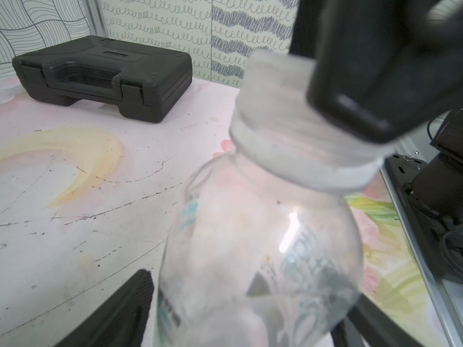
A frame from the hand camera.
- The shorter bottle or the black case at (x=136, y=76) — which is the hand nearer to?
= shorter bottle
